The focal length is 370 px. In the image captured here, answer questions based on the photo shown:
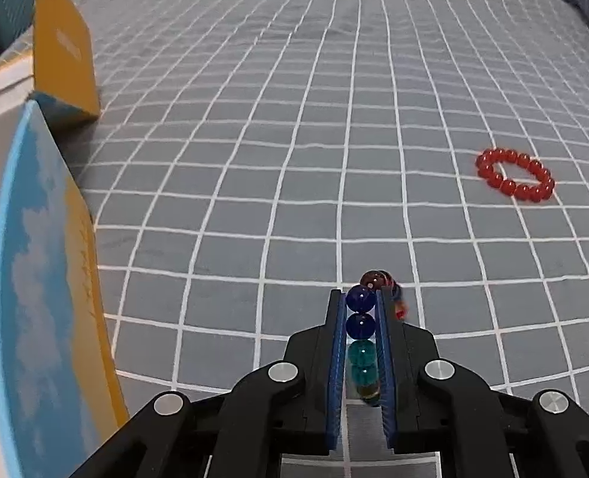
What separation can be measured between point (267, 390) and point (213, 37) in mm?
582

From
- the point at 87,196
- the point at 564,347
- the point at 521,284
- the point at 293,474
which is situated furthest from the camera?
the point at 87,196

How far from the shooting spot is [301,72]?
0.42 meters

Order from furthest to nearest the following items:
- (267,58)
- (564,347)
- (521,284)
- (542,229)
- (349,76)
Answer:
(267,58) > (349,76) > (542,229) > (521,284) > (564,347)

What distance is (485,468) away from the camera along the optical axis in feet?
0.15

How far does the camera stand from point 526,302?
0.700 ft

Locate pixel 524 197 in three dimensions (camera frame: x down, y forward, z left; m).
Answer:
(-0.034, 0.271, -0.196)

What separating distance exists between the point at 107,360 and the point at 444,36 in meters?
0.63

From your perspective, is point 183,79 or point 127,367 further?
point 183,79

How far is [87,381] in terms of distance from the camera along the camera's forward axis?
161mm

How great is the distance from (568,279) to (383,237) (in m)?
0.15

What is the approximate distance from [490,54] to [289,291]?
518mm

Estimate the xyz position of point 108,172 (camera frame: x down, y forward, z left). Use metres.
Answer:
(-0.059, 0.313, 0.178)

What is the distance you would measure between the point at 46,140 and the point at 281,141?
20.8 cm

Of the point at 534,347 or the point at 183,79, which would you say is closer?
the point at 534,347

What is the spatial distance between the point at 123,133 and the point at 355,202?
0.26 m

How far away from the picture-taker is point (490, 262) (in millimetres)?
236

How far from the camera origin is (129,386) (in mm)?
203

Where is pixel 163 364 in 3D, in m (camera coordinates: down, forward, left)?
(0.077, 0.209, 0.083)

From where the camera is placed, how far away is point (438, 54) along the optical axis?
1.537ft

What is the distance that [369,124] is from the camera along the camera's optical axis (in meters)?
0.35

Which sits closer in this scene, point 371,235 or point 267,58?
point 371,235

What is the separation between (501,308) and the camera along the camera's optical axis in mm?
213
